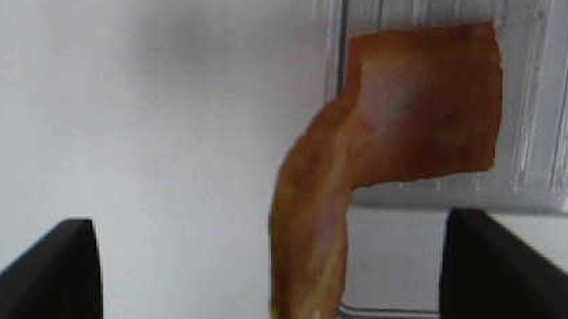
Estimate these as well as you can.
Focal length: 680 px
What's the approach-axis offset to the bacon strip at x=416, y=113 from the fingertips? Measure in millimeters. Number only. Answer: 69
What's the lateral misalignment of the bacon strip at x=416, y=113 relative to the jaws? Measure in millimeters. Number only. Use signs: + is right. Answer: 42
